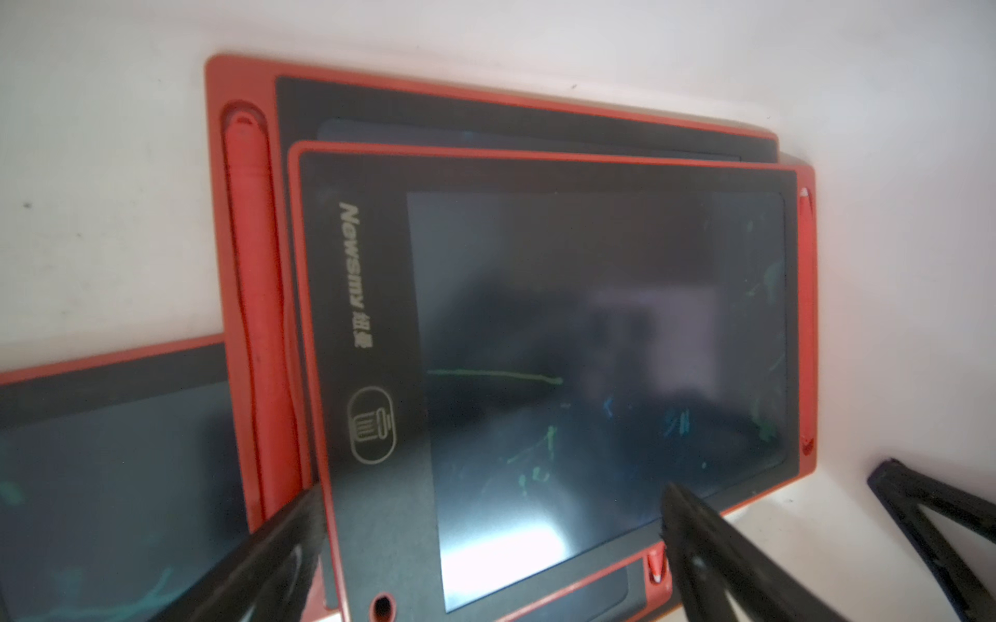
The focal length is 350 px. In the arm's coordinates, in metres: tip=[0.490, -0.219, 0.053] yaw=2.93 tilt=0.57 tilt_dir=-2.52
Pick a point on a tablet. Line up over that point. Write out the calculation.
Tablet: pixel (558, 314)
Spot straight below the gripper: (469, 466)
Error right in the picture: about 0.034 m
Error up in the picture: about 0.046 m
Picture right, in the arm's axes = (cos(yaw), sin(yaw)) = (cos(2.93), sin(2.93)) = (-0.978, 0.210)
Picture up, in the arm's axes = (-sin(yaw), cos(yaw)) = (-0.210, -0.978)
Move = error right * picture right + error up * picture up = 0.034 * (-0.978, 0.210) + 0.046 * (-0.210, -0.978) = (-0.043, -0.038) m
Target = tip + move = (0.490, -0.219) + (-0.043, -0.038) = (0.447, -0.257) m
Distance to move = sqrt((-0.043)^2 + (-0.038)^2) = 0.057 m
Lined up to begin with (within 0.02 m)? 0.057 >= 0.02, so no
